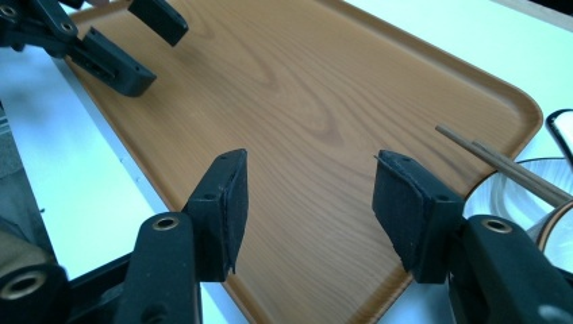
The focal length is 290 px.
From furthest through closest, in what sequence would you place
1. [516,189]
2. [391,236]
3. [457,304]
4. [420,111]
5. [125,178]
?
[420,111] > [125,178] > [516,189] > [391,236] > [457,304]

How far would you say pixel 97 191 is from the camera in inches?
7.46

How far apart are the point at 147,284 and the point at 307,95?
0.693 ft

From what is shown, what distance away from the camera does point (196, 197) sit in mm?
72

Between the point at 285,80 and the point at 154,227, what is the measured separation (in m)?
0.21

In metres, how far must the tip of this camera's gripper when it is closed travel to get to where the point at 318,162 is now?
0.09

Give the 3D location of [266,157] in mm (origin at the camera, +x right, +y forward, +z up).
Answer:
(-13, 206, 3)

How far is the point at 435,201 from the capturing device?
71 mm

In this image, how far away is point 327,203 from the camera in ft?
0.61

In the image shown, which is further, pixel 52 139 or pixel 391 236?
pixel 52 139

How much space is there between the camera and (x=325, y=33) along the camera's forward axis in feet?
0.99

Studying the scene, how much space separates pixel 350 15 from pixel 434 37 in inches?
3.51

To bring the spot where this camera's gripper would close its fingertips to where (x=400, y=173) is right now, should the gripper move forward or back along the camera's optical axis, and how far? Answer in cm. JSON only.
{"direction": "back", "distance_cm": 2.5}

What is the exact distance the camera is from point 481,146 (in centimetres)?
17.2

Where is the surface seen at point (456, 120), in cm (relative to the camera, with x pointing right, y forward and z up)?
(13.3, 22.9, 3.2)

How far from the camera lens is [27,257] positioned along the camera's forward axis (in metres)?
0.20

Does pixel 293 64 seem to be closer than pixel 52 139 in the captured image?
No

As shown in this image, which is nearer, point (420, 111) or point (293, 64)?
point (420, 111)

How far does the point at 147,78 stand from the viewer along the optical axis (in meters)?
0.18

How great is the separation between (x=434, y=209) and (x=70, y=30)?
0.19 m

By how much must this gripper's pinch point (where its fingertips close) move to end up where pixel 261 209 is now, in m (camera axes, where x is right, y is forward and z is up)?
(-0.024, 0.070, -0.023)

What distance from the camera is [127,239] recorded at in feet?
0.56

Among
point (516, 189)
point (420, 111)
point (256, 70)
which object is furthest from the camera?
point (256, 70)

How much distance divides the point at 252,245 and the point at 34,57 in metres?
0.28

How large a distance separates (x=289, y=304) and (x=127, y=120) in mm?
177

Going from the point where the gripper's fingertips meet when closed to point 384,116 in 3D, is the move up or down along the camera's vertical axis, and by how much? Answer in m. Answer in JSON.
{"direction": "up", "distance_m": 0.042}

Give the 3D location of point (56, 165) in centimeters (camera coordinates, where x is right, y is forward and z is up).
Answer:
(-15.8, 20.1, -0.3)
